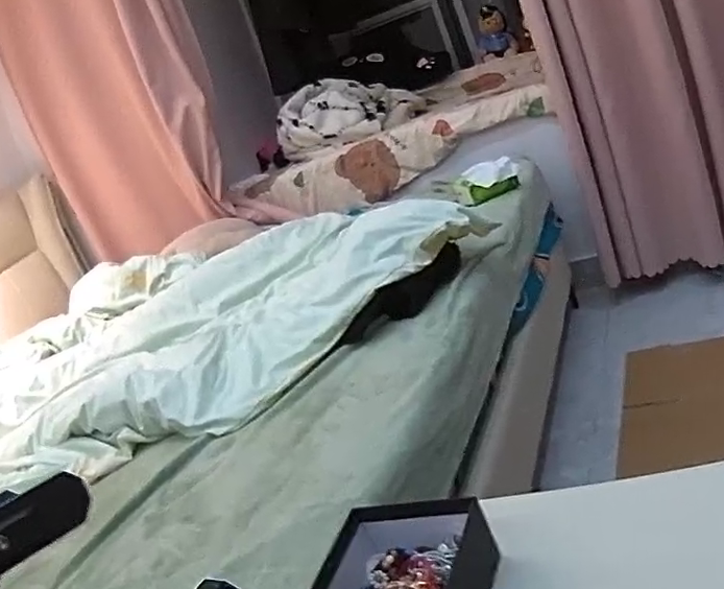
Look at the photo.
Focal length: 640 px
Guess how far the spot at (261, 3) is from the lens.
222.0 cm.
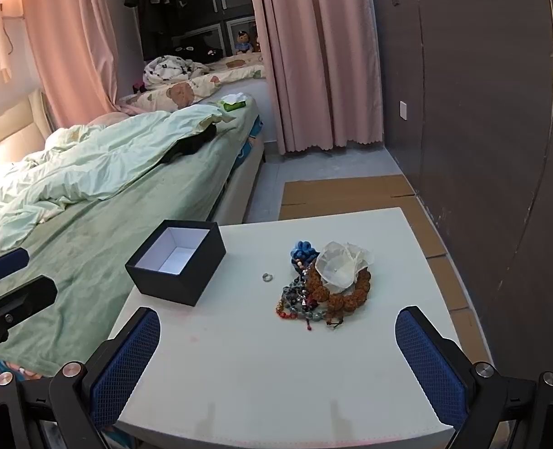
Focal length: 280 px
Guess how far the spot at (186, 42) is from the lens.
226.4 cm.
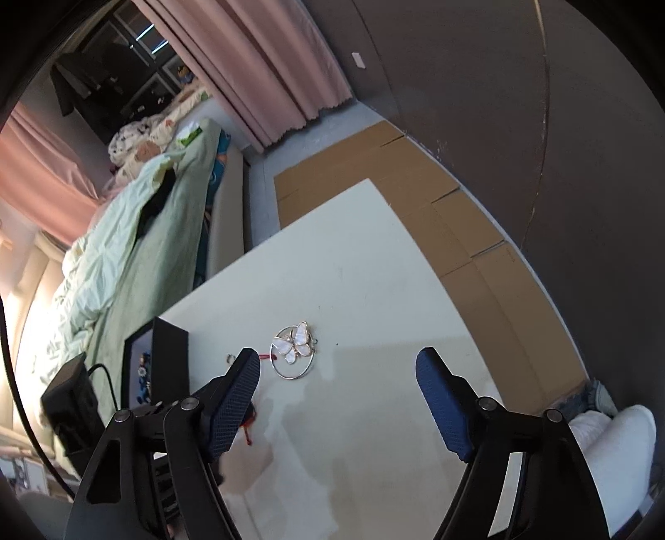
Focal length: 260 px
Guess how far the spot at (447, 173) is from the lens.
79.8 cm.
